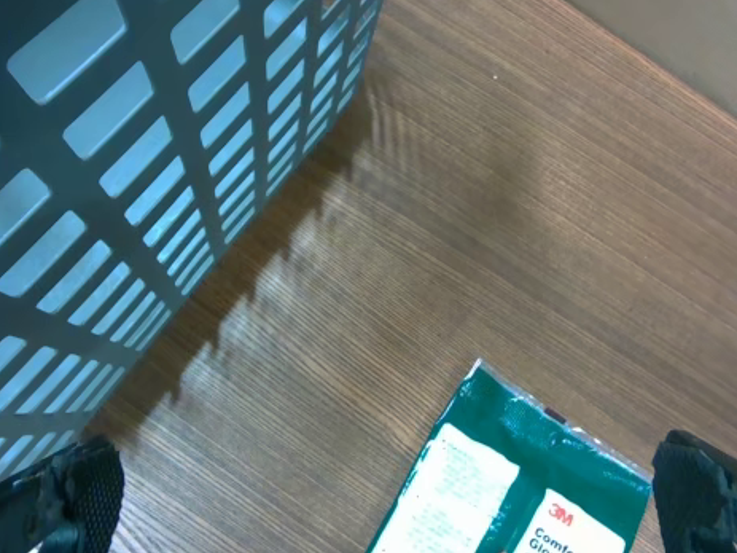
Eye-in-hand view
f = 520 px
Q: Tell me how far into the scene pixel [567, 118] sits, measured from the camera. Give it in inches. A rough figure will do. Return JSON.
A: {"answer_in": 16}
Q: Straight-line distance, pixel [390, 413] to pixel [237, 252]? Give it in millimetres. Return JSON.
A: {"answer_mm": 144}
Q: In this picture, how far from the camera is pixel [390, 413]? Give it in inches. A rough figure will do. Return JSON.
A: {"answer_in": 13}
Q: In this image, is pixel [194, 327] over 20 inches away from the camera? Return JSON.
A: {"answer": false}
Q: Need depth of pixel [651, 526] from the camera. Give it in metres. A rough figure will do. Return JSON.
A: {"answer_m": 0.31}
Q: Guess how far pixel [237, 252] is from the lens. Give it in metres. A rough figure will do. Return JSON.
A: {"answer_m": 0.35}
